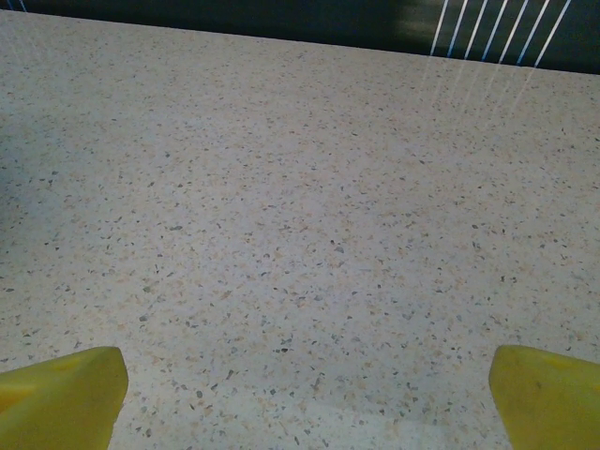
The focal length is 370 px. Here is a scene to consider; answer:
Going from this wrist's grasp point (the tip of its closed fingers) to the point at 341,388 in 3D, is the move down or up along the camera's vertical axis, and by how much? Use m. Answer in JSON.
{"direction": "down", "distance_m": 0.039}

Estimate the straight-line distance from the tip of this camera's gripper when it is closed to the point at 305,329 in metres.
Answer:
0.096

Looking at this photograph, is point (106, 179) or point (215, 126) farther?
point (215, 126)

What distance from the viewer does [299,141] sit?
28.9cm

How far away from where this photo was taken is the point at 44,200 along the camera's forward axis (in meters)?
0.240

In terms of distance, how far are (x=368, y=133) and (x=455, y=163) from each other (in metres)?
0.071

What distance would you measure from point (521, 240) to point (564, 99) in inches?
8.03

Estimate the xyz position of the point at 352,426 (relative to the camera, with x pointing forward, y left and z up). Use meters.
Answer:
(0.159, -0.022, -0.086)

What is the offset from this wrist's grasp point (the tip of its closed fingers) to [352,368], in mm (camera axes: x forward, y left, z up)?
(82, -23, -32)

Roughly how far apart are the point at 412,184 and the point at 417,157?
0.031m

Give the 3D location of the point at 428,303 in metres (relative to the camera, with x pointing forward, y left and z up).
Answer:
(0.199, -0.069, -0.040)

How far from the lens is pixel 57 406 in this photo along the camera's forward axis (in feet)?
0.232

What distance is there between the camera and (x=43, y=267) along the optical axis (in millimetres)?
206

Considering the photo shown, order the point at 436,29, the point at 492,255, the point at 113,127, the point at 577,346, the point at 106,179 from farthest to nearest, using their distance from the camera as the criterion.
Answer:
the point at 436,29 > the point at 113,127 > the point at 106,179 > the point at 492,255 > the point at 577,346

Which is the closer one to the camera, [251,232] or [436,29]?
[251,232]

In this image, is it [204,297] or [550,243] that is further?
[550,243]

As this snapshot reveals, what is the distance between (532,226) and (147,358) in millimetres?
241

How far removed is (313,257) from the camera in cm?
21.6

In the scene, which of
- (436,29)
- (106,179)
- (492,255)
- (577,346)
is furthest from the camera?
(436,29)

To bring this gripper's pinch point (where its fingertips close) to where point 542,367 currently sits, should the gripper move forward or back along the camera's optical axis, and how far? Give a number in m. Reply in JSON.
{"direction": "back", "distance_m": 0.018}

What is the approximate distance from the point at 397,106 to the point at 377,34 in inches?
5.09

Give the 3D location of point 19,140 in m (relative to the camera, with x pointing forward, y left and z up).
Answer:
(0.281, 0.218, 0.069)

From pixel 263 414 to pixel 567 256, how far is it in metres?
0.200

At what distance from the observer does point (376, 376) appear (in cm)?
17.3

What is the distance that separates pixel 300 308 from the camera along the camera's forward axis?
0.195m

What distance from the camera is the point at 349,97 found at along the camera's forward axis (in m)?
0.334

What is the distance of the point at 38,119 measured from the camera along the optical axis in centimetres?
29.9
